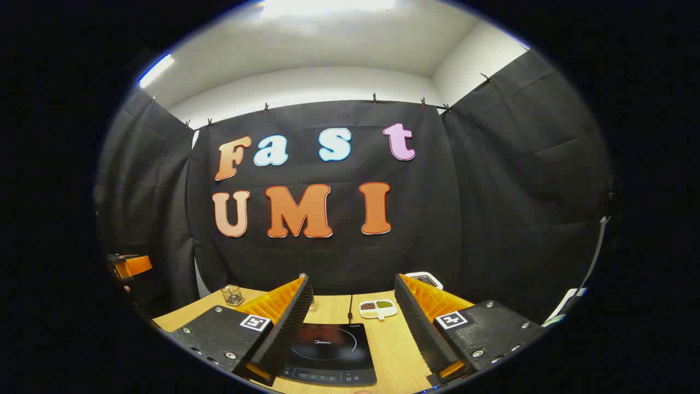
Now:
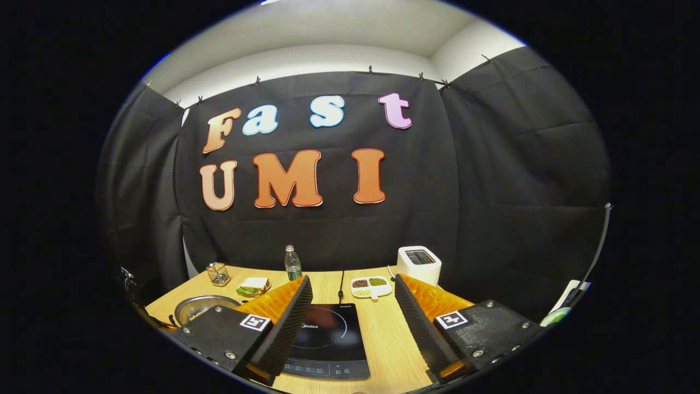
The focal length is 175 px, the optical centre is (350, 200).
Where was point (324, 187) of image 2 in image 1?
[333, 220]
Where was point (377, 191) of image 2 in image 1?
[383, 222]
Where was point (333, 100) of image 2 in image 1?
[340, 133]
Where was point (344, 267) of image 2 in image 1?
[352, 292]
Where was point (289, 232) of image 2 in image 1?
[300, 261]
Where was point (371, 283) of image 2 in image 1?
[378, 306]
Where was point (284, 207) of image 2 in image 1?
[296, 238]
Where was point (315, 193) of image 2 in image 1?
[325, 225]
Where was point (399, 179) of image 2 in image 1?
[404, 210]
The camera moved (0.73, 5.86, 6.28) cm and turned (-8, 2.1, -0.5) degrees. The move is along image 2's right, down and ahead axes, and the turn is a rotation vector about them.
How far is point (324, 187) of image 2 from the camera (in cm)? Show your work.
In image 1: (333, 220)
Lens distortion: small
With the camera's turn undone = (333, 220) rotated by (8, -2.1, 0.5) degrees = (327, 195)
Disparity in y = 195 - 187 = 8 px, too small to triangulate
Depth by eye ~ 85.5 cm
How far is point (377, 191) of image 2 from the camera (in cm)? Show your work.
In image 1: (383, 222)
Lens distortion: small
With the camera's turn undone = (383, 222) rotated by (8, -2.1, 0.5) degrees = (376, 198)
Disparity in y = 198 - 191 = 7 px, too small to triangulate
Depth by eye ~ 86.9 cm
